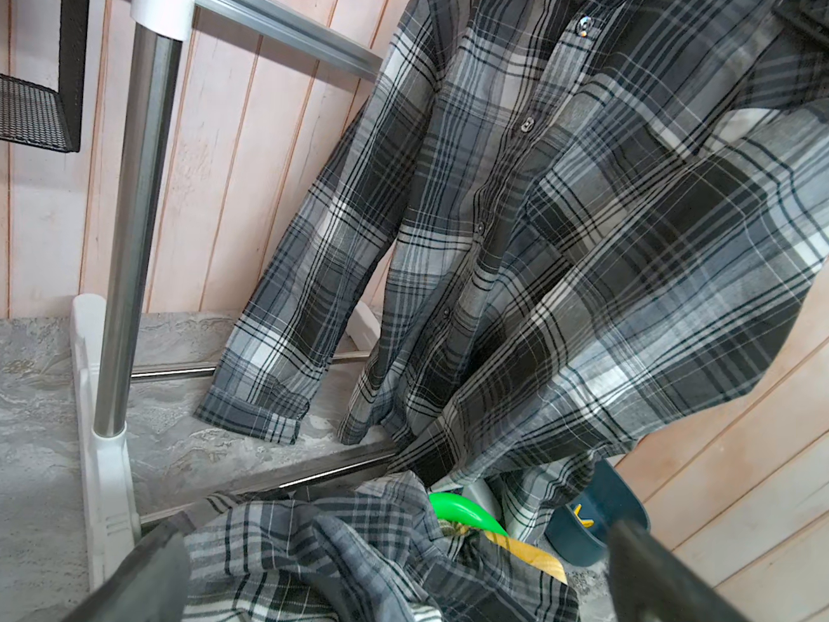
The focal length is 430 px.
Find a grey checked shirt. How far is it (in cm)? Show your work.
Location: (602, 159)
Opposite edges: (371, 97), (793, 322)
Size in pixels = sqrt((793 - 371)**2 + (322 - 97)**2) = 478 px
Actual size ~ 37.7 cm
Depth = focal length * actual size / size in pixels = 430 * 37.7 / 478 = 33.9 cm
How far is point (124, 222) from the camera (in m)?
0.268
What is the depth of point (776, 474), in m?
0.599
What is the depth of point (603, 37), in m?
0.332
